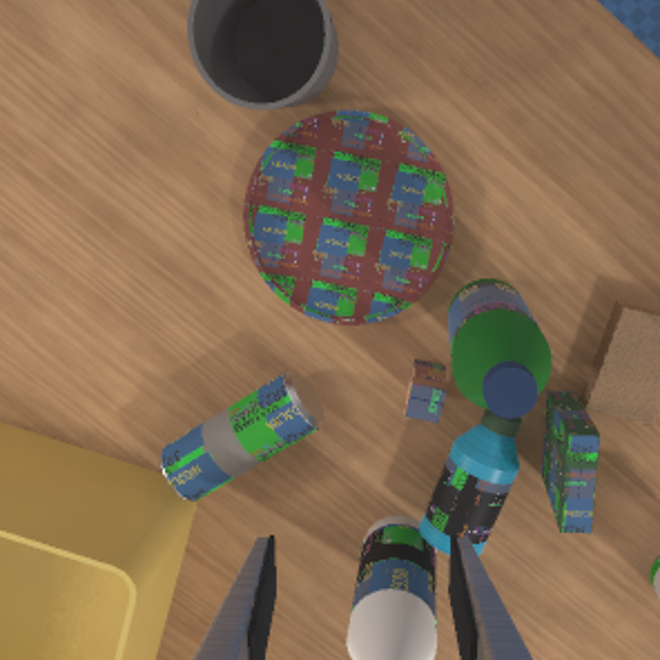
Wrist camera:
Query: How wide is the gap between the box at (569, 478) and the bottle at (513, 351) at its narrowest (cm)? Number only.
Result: 4.8
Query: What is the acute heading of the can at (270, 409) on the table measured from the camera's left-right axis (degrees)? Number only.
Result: 34
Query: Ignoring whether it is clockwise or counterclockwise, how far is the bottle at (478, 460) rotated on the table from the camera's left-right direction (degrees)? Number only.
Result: 71
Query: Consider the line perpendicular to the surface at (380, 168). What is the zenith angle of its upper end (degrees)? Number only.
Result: 0
